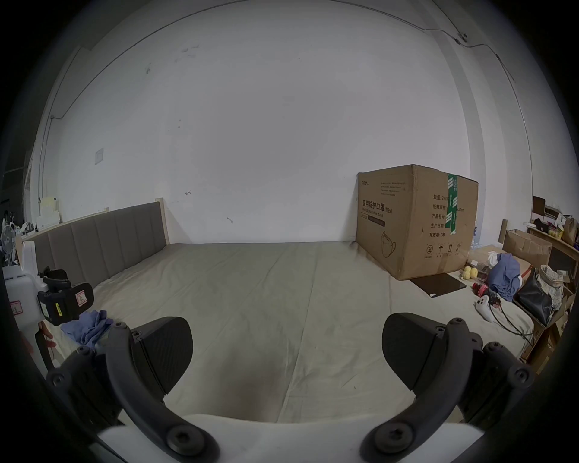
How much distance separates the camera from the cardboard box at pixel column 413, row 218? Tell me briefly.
Depth: 57.3 cm.
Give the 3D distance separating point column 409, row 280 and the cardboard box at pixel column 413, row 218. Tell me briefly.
Straight line: 27.7 cm.
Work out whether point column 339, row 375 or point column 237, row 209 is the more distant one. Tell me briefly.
That would be point column 237, row 209.
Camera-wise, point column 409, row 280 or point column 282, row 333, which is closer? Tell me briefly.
Point column 282, row 333, I think.
